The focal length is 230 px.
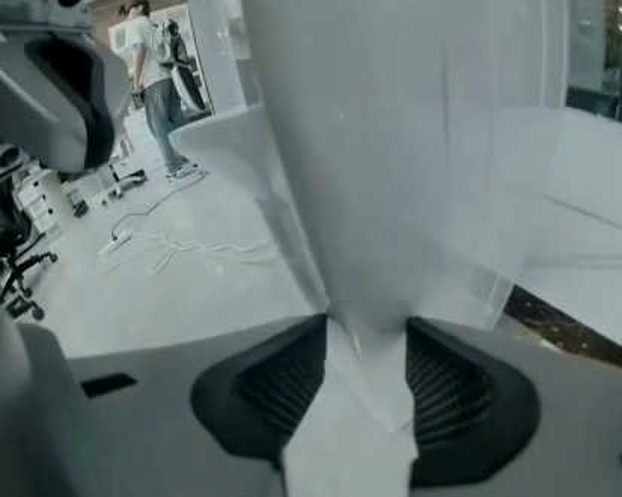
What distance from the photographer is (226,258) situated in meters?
0.817

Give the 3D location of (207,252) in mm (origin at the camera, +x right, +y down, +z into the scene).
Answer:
(-398, 22, 875)

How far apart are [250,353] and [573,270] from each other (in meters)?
0.451

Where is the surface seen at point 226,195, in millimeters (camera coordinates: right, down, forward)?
(-482, -285, 1260)

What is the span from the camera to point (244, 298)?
0.654 metres

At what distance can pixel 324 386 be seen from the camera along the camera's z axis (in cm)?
41.9

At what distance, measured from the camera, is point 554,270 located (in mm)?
247

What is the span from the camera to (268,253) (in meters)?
0.772

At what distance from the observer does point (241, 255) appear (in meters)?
0.809

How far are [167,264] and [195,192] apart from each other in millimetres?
735

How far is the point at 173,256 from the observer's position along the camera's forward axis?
91.3 cm

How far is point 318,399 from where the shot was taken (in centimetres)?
40.4

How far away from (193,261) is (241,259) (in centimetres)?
21.8

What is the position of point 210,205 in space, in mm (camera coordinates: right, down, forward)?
(-548, -214, 1203)

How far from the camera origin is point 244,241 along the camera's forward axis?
86.8 centimetres
